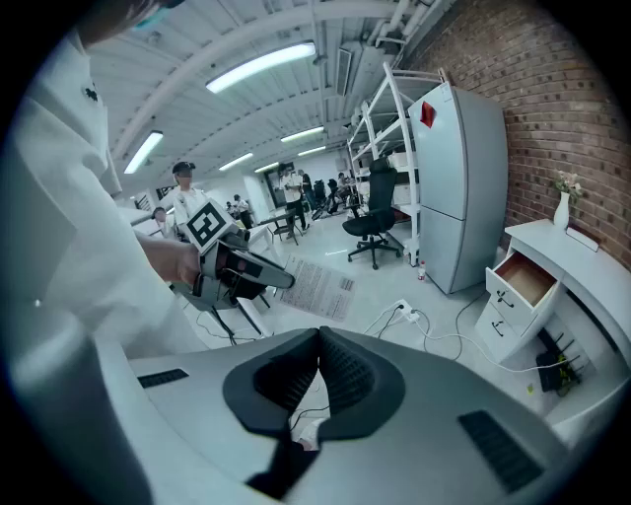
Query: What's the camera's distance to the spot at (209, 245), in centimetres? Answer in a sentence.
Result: Relative to the camera, the spot at (209, 245) sits at a depth of 19.0 cm.
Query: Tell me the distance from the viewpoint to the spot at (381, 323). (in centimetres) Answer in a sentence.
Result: Relative to the camera, the spot at (381, 323) sits at a depth of 111.7 cm.
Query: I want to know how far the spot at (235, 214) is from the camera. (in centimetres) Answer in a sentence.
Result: The camera is separated from the spot at (235, 214) by 393.3 cm.
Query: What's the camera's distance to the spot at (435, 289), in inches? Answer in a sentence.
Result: From the viewpoint of this photo, the spot at (435, 289) is 47.6 in away.
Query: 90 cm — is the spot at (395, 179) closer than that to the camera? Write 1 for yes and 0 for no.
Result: 0
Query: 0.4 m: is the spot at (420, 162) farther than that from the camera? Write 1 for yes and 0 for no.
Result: 1
